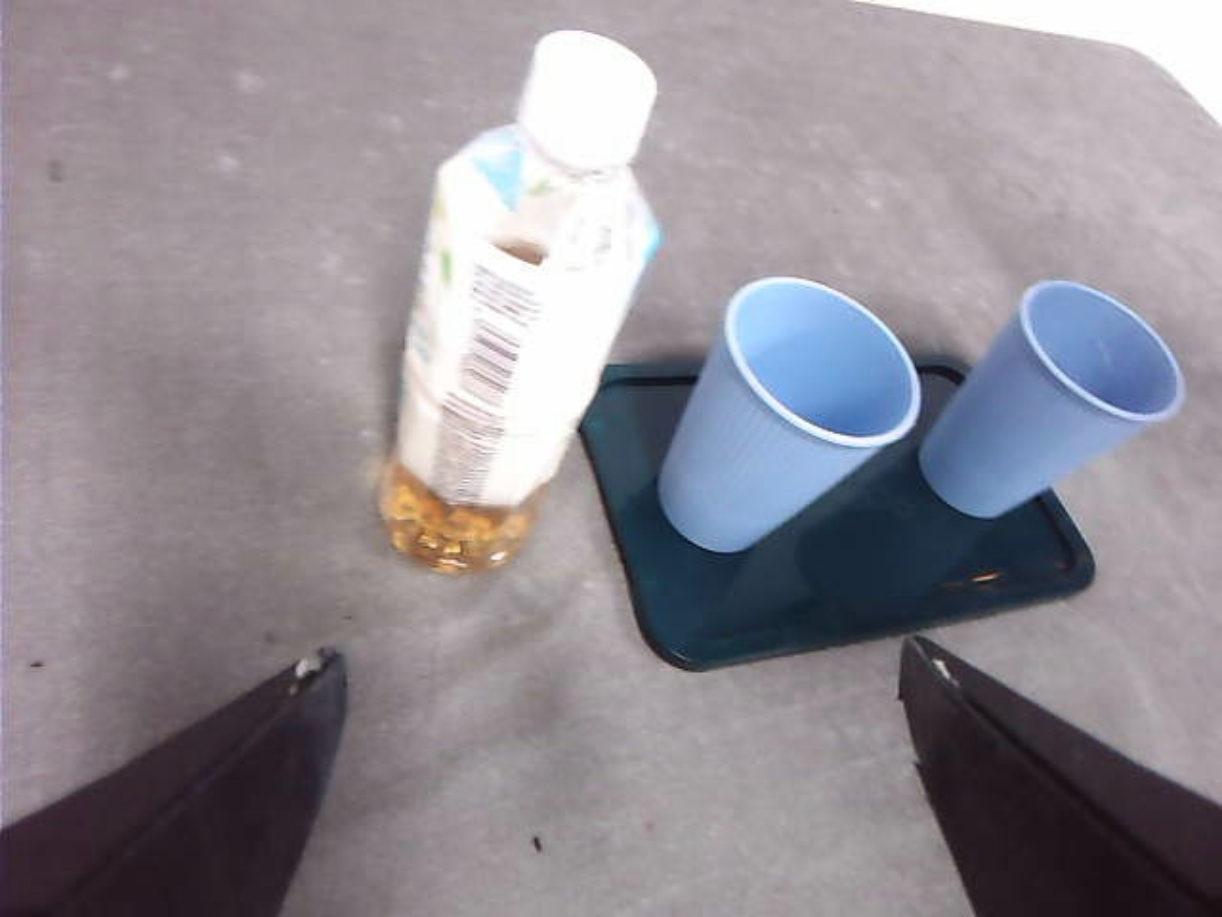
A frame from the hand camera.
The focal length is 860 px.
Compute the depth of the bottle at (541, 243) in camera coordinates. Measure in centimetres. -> That's 23.3 cm.
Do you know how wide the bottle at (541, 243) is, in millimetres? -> That'd be about 59 mm.
